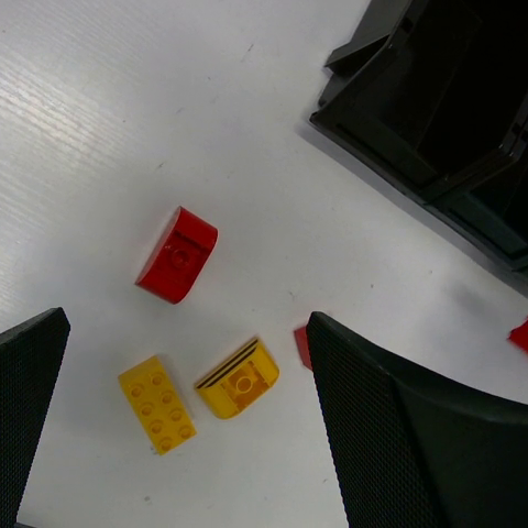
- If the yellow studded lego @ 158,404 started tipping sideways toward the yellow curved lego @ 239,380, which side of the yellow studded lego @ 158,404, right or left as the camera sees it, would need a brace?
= right
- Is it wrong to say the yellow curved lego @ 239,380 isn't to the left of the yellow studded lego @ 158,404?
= no
